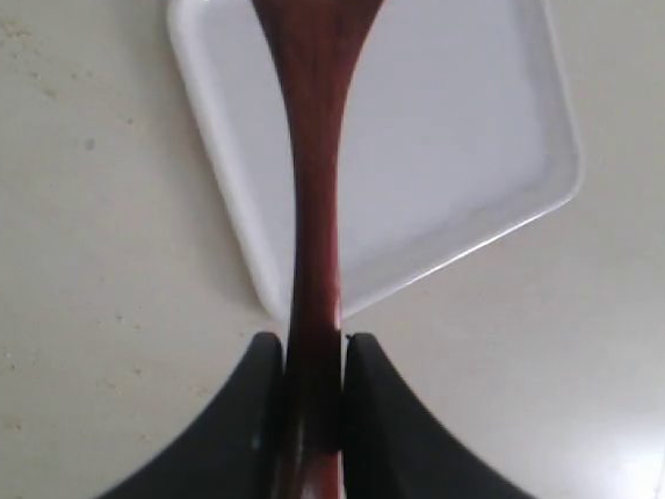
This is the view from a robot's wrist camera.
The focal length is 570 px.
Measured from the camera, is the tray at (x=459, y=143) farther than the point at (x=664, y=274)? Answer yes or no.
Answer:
no
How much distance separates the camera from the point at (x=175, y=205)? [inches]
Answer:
10.9 in
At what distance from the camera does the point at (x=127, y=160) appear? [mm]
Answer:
264 mm
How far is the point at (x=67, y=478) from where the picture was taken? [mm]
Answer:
257 mm
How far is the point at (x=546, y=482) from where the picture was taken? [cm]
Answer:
42.0 cm
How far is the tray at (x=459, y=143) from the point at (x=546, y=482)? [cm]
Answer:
24.8 cm
